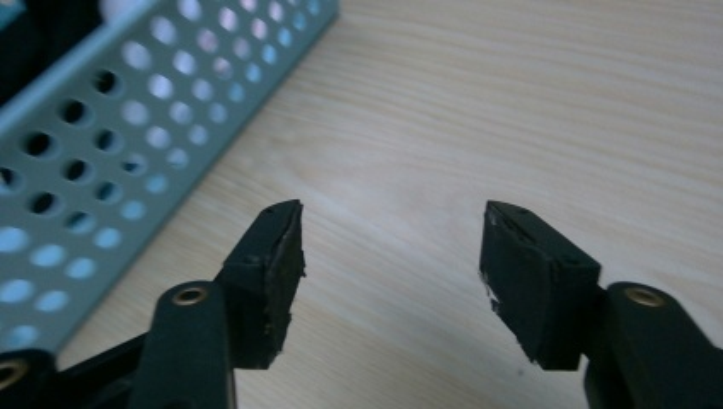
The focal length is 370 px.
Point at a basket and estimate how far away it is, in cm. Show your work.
Location: (121, 125)
Edges: (45, 73), (188, 192)
Size in the image = sqrt((188 - 45)^2 + (192 - 73)^2) = 186 px
Actual size: about 7.7 cm
Depth = focal length * actual size / size in the image = 370 * 7.7 / 186 = 15.3 cm
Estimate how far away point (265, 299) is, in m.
0.070
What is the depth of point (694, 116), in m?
0.172
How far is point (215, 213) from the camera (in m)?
0.181
